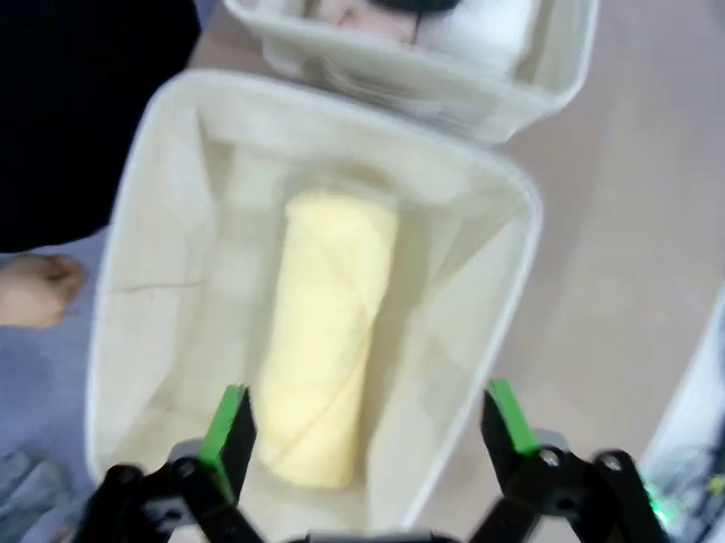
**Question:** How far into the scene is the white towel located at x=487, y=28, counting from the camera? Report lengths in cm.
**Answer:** approximately 22.4 cm

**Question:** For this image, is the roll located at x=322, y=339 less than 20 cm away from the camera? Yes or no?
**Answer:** no

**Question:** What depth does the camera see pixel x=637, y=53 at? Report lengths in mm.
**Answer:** approximately 297 mm

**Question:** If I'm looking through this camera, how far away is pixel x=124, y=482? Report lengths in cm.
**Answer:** approximately 8.4 cm

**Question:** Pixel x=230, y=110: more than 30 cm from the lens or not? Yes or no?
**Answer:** no

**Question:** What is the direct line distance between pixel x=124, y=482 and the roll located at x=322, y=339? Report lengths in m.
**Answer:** approximately 0.190 m

